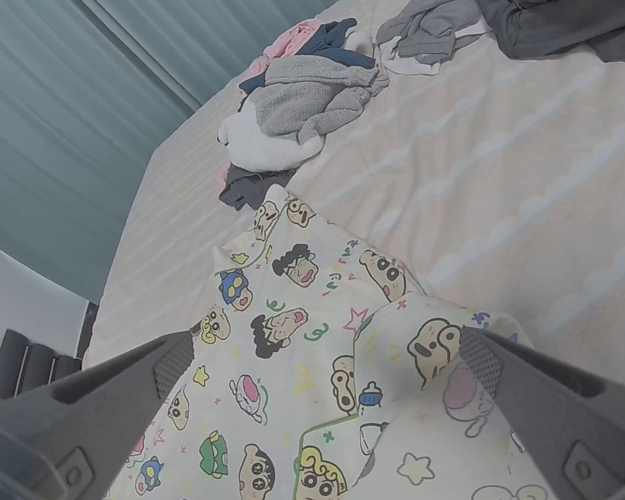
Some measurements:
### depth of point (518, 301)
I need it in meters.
around 0.175 meters

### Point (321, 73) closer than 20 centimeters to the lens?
no

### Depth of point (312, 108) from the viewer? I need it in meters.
around 0.390 meters

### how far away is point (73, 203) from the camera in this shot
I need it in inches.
around 54.4 inches

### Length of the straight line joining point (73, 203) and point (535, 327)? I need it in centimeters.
around 199.6 centimeters

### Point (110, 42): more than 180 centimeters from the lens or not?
no

